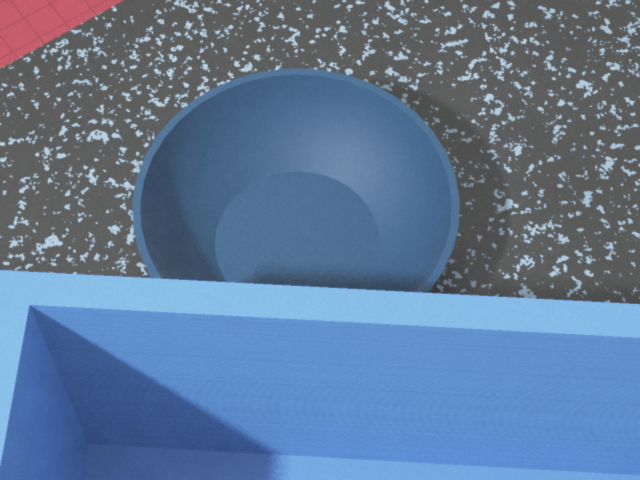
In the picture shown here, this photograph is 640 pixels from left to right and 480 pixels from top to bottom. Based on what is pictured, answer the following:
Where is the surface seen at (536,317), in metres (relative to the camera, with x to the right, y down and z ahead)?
(0.064, 0.023, 0.401)

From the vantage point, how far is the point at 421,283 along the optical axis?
1.669ft

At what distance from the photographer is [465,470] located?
500 millimetres

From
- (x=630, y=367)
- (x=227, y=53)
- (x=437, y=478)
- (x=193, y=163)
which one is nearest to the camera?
(x=630, y=367)

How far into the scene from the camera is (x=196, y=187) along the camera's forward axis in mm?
546

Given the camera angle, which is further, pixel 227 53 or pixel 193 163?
pixel 227 53

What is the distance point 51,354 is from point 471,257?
0.611ft

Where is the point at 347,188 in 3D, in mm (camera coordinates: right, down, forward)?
(11, -21, 556)

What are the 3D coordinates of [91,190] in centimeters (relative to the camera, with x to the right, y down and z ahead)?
(-9.4, -2.0, 56.1)

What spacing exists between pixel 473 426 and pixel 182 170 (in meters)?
0.16

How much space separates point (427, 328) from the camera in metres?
0.40

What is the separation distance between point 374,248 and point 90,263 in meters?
0.11

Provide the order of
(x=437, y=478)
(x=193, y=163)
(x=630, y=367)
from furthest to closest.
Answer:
(x=193, y=163) > (x=437, y=478) > (x=630, y=367)

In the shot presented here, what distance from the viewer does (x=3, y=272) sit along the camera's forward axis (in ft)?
1.34

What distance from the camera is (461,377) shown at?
43.1cm

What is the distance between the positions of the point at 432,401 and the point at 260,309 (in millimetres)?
79

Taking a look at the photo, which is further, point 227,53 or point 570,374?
point 227,53

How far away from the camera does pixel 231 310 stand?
1.318ft

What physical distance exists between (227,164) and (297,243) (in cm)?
4.4

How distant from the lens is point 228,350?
423 mm

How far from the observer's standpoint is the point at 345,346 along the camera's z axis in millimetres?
415

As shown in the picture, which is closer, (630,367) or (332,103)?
(630,367)

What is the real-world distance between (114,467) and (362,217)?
0.458 ft
